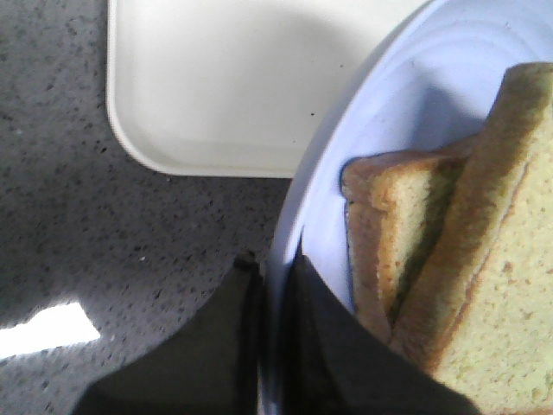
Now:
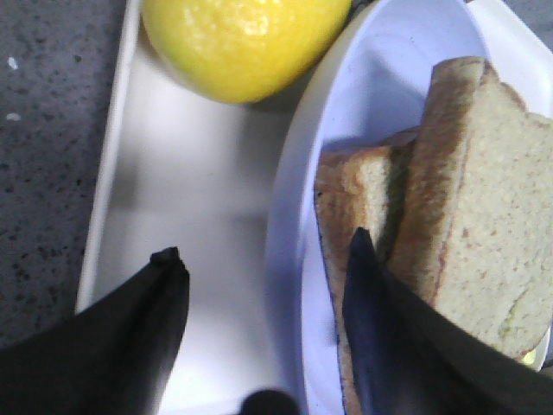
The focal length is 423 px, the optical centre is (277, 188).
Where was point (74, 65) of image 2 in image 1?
out of view
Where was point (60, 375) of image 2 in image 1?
on the gripper
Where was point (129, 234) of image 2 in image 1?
[132, 19]
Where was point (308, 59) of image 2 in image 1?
out of view
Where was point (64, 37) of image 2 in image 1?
out of view
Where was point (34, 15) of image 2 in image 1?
out of view
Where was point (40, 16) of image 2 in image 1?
out of view
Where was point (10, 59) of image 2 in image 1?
out of view
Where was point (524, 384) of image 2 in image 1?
on the gripper
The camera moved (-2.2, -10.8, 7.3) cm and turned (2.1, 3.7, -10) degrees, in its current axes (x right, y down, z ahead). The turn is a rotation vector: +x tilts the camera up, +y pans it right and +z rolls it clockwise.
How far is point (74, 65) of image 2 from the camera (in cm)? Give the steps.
Same point in image 1: out of view, so can't triangulate
Estimated depth ≈ 13.7 cm
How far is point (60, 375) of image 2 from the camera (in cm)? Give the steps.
Same point in image 1: it moves with the camera, so can't triangulate
Estimated depth ≈ 6.3 cm
